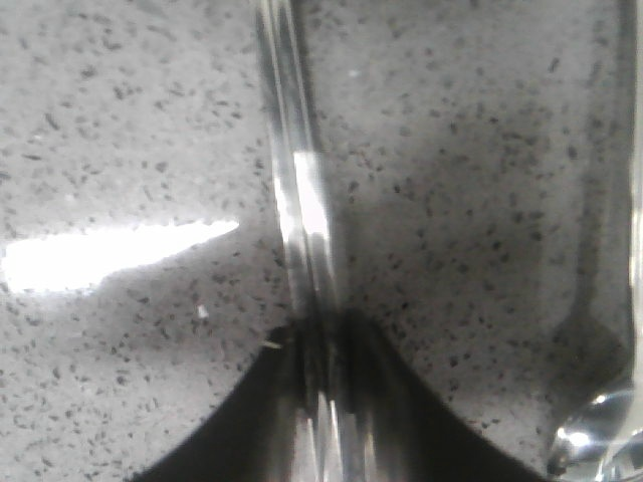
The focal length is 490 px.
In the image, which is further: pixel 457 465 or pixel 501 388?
pixel 501 388

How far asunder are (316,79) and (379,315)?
0.193 ft

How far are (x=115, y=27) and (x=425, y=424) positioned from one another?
0.099 meters

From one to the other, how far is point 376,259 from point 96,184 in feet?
0.222

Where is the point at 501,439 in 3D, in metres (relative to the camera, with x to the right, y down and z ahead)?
(0.049, 0.056, 0.134)

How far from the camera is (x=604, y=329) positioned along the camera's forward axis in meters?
0.128

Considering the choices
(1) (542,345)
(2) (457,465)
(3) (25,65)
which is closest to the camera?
(2) (457,465)

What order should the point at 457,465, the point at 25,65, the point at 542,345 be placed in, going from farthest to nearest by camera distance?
the point at 542,345 → the point at 25,65 → the point at 457,465

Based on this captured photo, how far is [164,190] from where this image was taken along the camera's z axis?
0.115 meters

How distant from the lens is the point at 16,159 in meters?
0.112

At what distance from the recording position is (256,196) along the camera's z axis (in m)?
0.116

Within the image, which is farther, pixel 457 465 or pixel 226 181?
pixel 226 181

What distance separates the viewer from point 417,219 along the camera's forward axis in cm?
11.9

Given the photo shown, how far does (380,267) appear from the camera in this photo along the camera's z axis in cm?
12.2

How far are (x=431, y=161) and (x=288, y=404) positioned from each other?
6.3cm

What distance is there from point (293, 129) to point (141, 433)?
0.087 m

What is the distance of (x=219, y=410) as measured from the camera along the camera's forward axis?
80mm

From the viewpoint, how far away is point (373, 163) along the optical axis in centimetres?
11.6

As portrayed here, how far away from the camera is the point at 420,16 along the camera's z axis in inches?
4.30

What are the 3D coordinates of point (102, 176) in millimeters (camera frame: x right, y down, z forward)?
(-49, -12, 114)

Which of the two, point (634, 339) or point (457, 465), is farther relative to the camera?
point (634, 339)

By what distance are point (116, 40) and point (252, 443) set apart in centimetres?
8.7

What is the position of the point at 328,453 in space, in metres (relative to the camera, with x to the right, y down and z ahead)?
(0.002, 0.058, 0.128)
